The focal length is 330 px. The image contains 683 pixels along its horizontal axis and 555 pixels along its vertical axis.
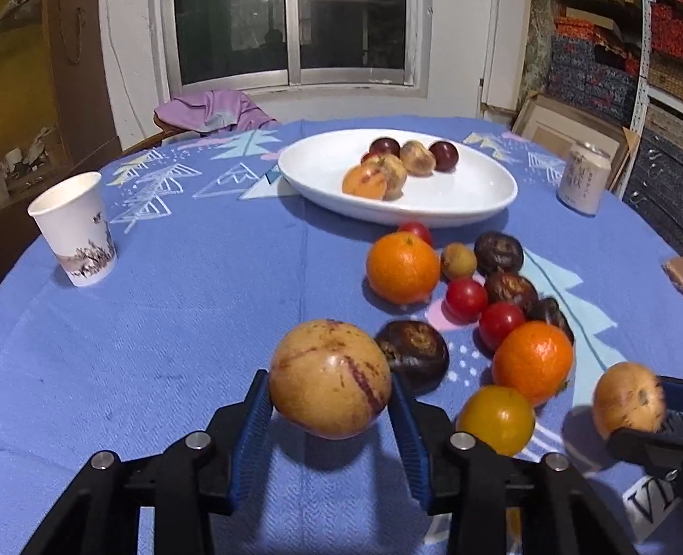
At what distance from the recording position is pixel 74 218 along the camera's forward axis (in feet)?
0.62

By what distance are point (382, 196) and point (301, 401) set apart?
0.726ft

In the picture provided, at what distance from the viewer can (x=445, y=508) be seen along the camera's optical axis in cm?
6.1

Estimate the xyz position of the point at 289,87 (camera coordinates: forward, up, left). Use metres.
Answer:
(1.247, 0.833, 0.219)

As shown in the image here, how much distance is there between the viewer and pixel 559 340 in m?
0.14

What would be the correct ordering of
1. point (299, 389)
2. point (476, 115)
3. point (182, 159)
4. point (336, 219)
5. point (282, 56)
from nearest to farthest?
point (299, 389)
point (336, 219)
point (182, 159)
point (282, 56)
point (476, 115)

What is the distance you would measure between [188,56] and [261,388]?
1.58 meters

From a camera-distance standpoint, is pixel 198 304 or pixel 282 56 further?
pixel 282 56

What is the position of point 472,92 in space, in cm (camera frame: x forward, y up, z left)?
(131.2, 90.1, -63.7)

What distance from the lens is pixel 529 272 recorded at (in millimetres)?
244

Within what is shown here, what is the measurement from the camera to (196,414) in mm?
147

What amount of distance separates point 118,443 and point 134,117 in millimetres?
1445

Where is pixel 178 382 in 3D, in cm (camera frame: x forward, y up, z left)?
(16.1, -5.8, 9.2)

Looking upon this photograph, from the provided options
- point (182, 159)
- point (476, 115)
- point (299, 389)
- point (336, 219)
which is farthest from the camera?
point (476, 115)

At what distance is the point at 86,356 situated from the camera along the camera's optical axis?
16.6cm

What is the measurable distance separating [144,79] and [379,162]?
130.5cm

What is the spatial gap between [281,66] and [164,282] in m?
1.39

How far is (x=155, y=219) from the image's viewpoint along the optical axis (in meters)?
0.31

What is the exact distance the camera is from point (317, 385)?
97 mm

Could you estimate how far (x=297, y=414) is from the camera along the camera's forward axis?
9.8 cm

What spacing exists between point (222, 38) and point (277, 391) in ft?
5.12

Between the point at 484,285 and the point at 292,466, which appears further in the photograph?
the point at 484,285
